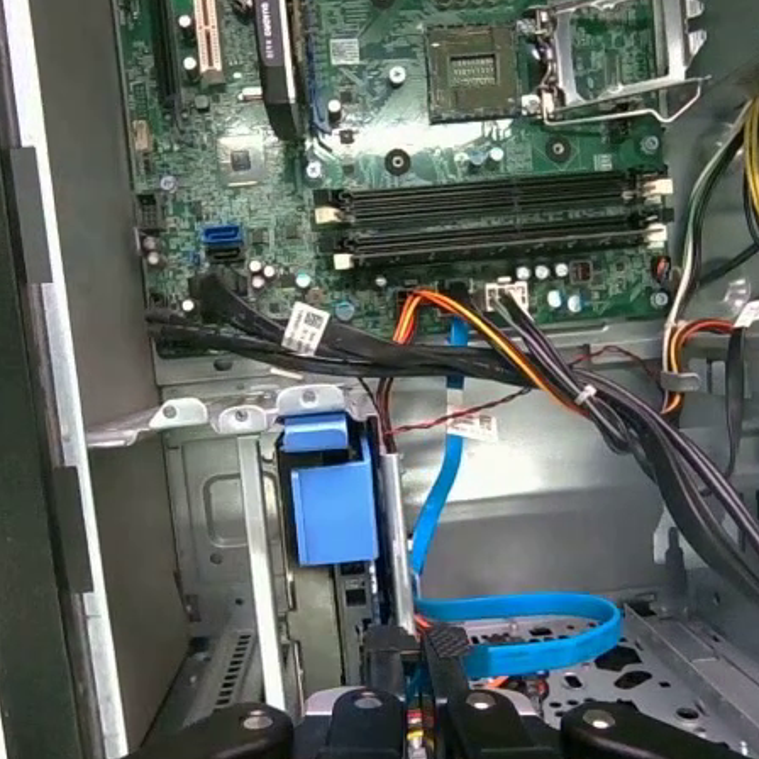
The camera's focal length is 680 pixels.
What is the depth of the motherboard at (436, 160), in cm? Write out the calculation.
Actual size ≈ 24.5 cm
Endpoints: (132, 160), (663, 160)
Size in the image = 663 - 132 = 531 px
Distance = focal length * actual size / size in the image = 680 * 24.5 / 531 = 31.4 cm
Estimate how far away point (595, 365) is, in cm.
33.1
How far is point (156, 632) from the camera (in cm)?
27.4
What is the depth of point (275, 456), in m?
0.18
